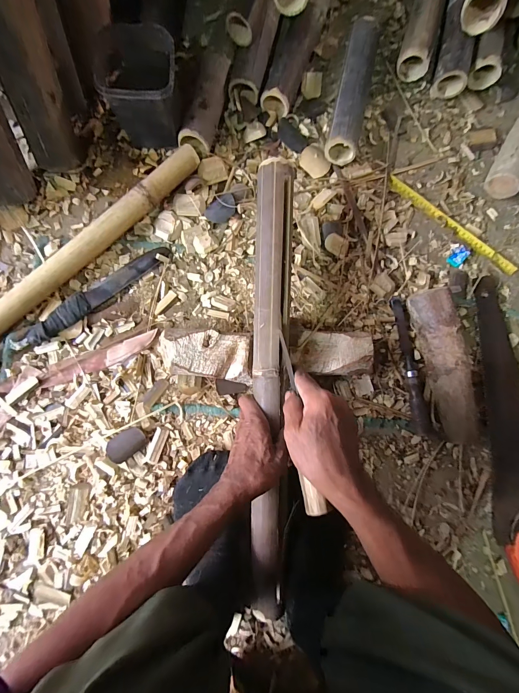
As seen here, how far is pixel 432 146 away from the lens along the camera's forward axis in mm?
615

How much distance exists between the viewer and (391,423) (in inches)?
21.62

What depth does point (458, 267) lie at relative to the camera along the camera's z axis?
0.59 m

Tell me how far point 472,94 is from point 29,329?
3.008 ft

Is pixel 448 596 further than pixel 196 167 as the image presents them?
No

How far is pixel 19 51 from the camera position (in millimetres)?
406

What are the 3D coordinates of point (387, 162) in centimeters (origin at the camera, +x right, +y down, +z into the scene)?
(24.2, -34.8, 60.1)

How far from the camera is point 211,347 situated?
49.2 cm

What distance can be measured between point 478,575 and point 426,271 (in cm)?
51.8

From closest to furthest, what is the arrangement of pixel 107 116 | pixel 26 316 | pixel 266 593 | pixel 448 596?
pixel 448 596
pixel 266 593
pixel 26 316
pixel 107 116

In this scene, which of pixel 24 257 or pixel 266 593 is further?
pixel 24 257

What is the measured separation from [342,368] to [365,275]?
18.5cm

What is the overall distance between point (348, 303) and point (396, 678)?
463mm

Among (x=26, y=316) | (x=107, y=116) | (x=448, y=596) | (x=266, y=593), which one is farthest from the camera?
(x=107, y=116)

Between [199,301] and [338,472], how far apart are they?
14.16 inches

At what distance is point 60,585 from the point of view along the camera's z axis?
1.550 feet

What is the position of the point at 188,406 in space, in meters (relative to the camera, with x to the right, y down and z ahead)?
(-0.117, 0.099, 0.526)

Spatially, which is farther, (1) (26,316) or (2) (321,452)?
(1) (26,316)

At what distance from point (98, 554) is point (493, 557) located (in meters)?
0.63

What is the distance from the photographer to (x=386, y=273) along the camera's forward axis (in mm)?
577

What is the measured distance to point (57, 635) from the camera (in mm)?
258

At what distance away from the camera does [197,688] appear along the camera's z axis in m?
0.20

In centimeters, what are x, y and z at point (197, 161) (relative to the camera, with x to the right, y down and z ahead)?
(-10.7, -32.0, 55.0)
